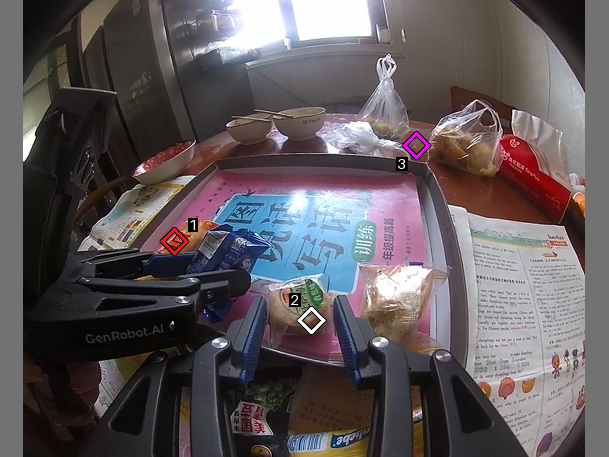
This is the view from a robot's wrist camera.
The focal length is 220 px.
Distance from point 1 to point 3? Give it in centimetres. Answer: 44.7 cm
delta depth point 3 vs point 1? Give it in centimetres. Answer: 17.5 cm
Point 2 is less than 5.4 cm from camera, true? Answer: no
